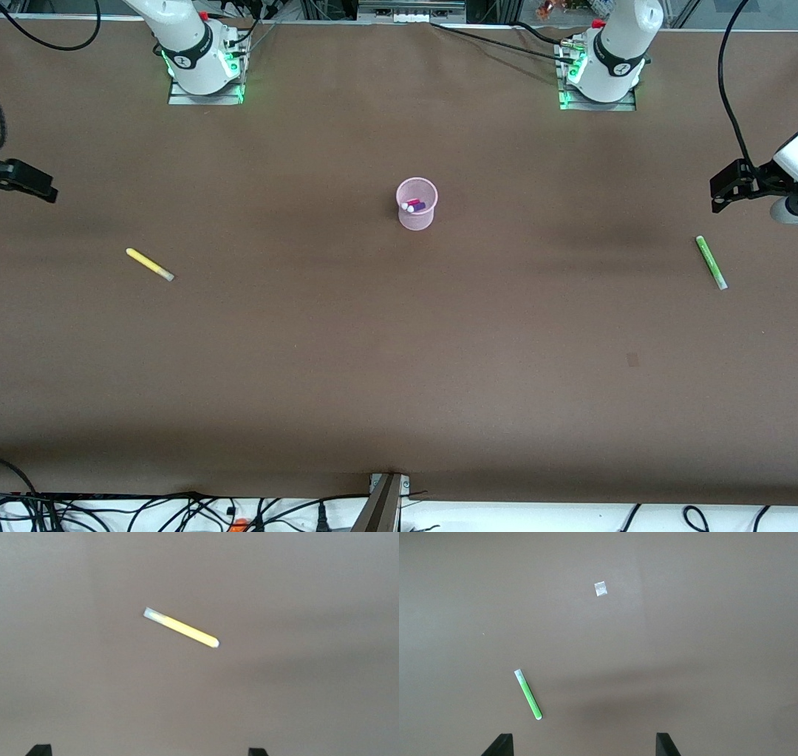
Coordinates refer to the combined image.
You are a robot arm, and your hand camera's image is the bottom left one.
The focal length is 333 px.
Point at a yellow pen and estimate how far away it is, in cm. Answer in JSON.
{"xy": [181, 628], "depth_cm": 55.0}
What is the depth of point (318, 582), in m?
0.54
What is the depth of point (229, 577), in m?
0.54
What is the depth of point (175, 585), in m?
0.54
